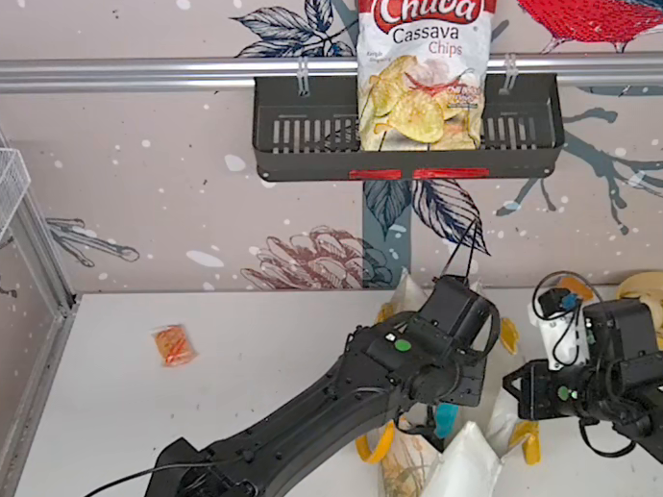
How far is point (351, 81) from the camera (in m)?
0.919
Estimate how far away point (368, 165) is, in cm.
90.4
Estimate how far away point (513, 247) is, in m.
1.220
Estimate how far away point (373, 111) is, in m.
0.893
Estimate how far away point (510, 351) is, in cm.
89.0
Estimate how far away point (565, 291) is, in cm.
79.5
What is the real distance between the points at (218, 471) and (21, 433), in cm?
73.0
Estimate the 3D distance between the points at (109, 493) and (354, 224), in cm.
77.0
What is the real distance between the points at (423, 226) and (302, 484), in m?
0.714
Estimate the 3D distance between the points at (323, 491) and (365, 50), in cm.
58.9
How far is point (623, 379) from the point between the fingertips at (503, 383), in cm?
21.9
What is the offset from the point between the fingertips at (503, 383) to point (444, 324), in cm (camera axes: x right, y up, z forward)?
-9.7, 6.7, -19.5
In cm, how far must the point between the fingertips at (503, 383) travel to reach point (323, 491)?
29.7
